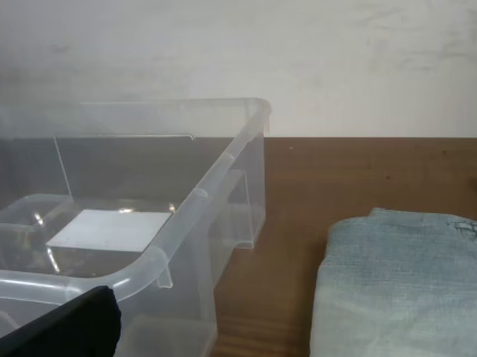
the grey jeans at (413,264) from gripper fingertips (millimetres)	204
